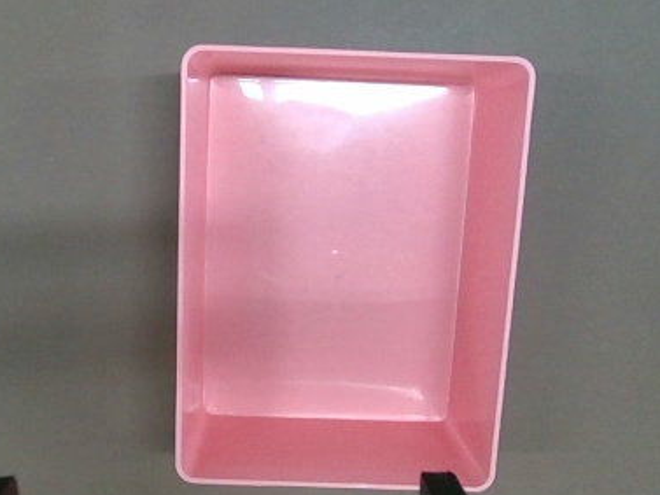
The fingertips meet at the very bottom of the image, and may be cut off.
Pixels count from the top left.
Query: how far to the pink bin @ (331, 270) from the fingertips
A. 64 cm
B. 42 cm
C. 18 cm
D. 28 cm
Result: B
